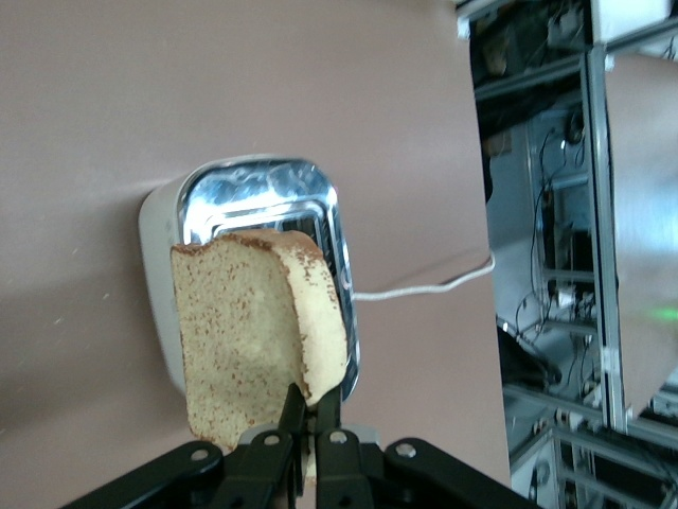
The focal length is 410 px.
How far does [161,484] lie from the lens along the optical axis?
9.7 centimetres

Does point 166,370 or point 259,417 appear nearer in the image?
point 259,417

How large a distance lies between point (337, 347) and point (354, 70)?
555 mm

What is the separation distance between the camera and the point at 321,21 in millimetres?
577

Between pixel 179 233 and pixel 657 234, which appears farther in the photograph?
pixel 657 234

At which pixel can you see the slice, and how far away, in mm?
(249, 338), 180 mm

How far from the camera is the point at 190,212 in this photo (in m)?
0.310

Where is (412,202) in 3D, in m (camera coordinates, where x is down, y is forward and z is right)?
(-0.092, 0.693, 0.120)

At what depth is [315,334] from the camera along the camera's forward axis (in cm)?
15.1

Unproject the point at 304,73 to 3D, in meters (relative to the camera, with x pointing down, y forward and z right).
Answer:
(-0.251, 0.563, -0.051)

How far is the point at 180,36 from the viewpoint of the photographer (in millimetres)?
465

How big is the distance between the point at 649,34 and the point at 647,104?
0.312 metres

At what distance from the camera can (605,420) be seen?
4.478 feet

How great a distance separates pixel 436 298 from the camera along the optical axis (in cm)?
73.6

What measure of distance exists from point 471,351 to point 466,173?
1.133 ft

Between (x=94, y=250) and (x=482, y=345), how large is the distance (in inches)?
27.38

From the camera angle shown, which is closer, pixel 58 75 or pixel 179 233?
pixel 179 233

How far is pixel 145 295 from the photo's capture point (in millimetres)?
454
